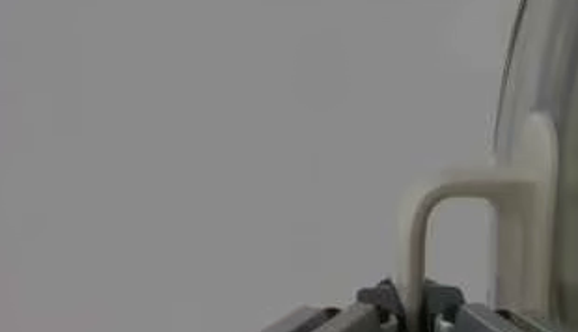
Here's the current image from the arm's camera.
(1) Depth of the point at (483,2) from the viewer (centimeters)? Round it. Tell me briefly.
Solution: It's about 45 cm away.
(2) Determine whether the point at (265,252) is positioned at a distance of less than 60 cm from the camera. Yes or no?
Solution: Yes.
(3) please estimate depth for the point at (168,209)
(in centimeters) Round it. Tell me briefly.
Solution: Looks like 48 cm.
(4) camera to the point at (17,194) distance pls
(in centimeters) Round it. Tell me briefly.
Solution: Approximately 47 cm.
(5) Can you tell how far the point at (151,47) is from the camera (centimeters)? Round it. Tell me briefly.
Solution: The depth is 44 cm.
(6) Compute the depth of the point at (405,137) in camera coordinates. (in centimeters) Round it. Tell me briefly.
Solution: That's 47 cm.
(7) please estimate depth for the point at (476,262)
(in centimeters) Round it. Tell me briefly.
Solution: Looks like 50 cm.
